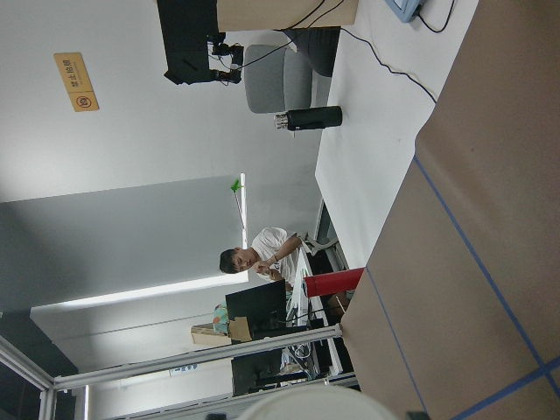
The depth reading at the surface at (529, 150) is 49.1 cm.
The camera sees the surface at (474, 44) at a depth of 55.7 cm.
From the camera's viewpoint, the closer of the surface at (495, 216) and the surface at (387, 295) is the surface at (495, 216).
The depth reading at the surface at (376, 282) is 101.5 cm.
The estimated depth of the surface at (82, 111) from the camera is 264.2 cm.
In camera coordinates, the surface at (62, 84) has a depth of 247.7 cm.
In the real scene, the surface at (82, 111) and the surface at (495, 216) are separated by 269.8 cm, point to point.
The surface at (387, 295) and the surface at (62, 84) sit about 240.3 cm from each other.
